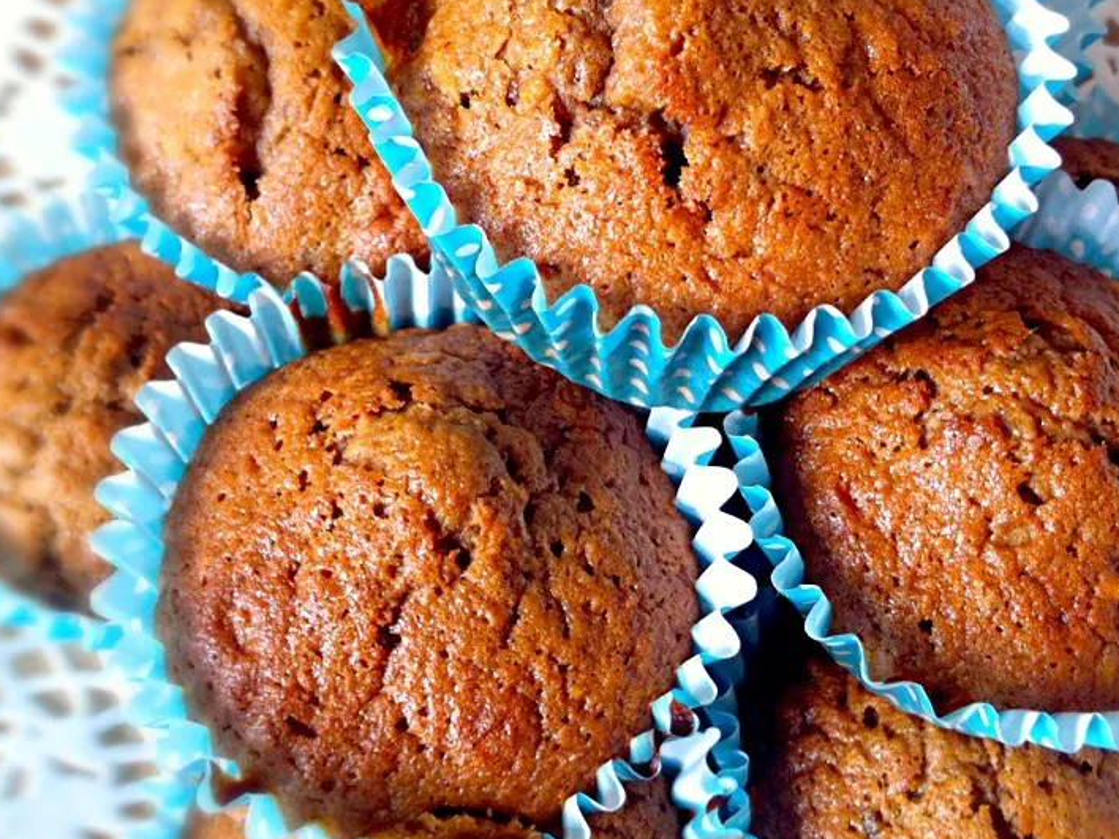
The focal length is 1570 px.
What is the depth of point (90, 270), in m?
0.191
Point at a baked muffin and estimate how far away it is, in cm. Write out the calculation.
Pixel: (712, 76)
Endpoints: (413, 33), (1015, 124)
Size in pixels = sqrt((1015 - 413)^2 + (124 - 33)^2) = 609 px
Actual size: about 5.9 cm
Depth = focal length * actual size / size in pixels = 1570 * 5.9 / 609 = 15.2 cm
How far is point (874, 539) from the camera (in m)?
0.158
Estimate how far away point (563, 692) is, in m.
0.148
